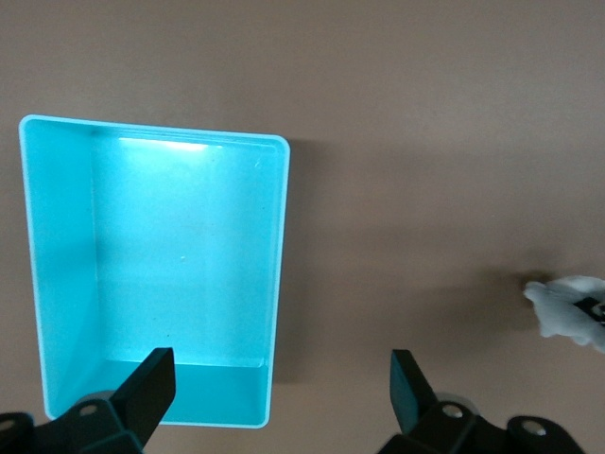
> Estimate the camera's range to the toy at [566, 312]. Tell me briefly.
439 millimetres or so.
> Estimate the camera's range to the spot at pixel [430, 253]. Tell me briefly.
482 millimetres or so.
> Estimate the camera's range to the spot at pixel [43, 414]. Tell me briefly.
505 millimetres or so.
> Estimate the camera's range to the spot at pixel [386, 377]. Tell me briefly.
524 millimetres or so.
